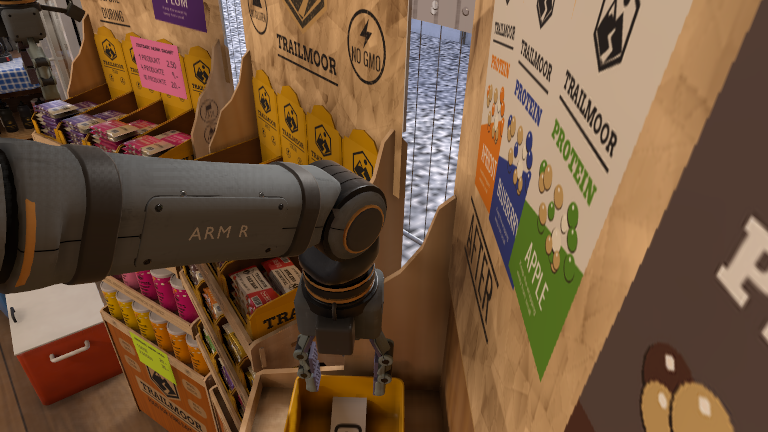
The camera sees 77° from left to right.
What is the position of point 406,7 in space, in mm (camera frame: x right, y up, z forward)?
(26, 242, 558)

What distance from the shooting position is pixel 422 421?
608 mm

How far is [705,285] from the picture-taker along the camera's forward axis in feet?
0.376

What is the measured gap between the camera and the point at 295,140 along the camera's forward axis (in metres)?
0.933

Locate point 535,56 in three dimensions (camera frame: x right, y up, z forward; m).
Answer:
(0.078, 0.082, 0.247)

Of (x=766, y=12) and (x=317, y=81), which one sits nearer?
(x=766, y=12)

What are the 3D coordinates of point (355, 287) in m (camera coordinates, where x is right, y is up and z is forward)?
(-0.024, -0.060, 0.402)

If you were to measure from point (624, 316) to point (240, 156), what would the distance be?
1.046 metres

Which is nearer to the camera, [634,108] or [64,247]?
[634,108]

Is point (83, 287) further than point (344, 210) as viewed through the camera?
Yes

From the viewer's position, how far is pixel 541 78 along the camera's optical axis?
237 mm

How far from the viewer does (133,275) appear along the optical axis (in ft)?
4.667

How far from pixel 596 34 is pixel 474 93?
23.7 cm

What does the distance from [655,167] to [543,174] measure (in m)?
0.095

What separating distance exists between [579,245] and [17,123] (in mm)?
4100

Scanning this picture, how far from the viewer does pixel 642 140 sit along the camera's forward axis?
14.4 centimetres

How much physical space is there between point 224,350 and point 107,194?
2.644ft

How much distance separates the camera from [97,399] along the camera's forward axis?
6.479 ft

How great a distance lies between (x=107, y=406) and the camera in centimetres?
194.8

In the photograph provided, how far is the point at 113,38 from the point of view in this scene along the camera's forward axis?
51.65 inches

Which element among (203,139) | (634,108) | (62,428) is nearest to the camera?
(634,108)

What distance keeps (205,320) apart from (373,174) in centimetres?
57.6

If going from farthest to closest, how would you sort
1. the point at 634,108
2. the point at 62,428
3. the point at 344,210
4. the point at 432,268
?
the point at 62,428 > the point at 432,268 > the point at 344,210 > the point at 634,108
